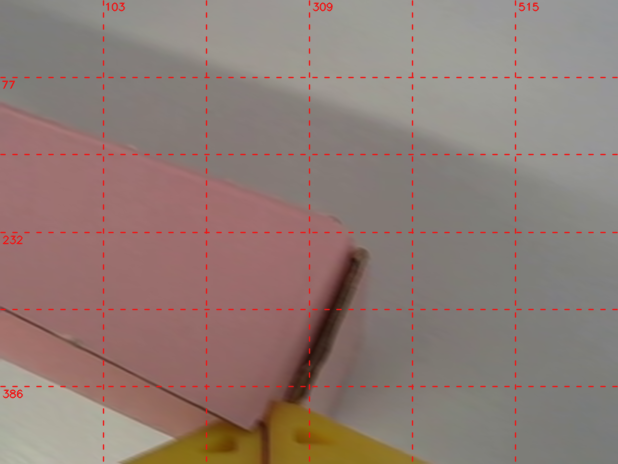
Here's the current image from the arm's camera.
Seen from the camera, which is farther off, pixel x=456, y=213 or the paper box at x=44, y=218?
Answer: pixel x=456, y=213
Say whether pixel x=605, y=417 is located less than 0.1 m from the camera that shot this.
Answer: no
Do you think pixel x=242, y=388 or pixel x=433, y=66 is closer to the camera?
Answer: pixel x=242, y=388
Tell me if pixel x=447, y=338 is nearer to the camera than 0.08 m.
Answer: no
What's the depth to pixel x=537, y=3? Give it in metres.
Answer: 0.225 m
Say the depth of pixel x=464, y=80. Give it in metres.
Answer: 0.220 m
